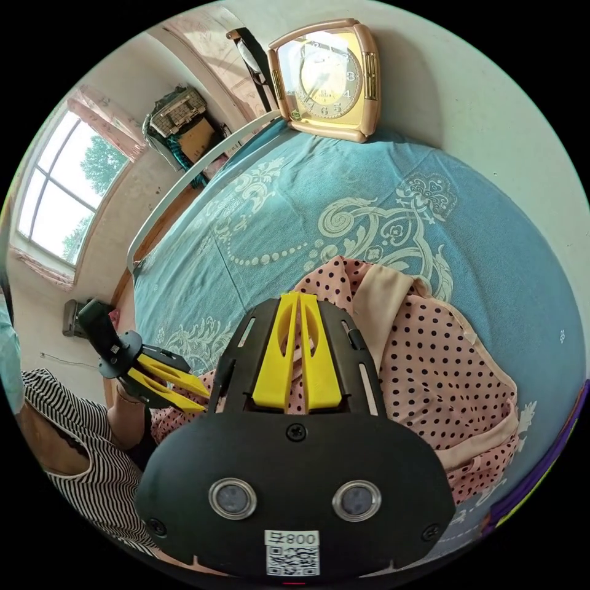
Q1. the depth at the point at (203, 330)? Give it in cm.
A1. 39.0 cm

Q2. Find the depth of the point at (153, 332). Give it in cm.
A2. 47.4 cm

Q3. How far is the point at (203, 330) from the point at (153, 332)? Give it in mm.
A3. 286 mm

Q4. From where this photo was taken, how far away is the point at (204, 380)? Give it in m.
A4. 0.318 m

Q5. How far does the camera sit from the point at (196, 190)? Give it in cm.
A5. 224.4 cm

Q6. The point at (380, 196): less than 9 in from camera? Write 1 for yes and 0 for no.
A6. 0

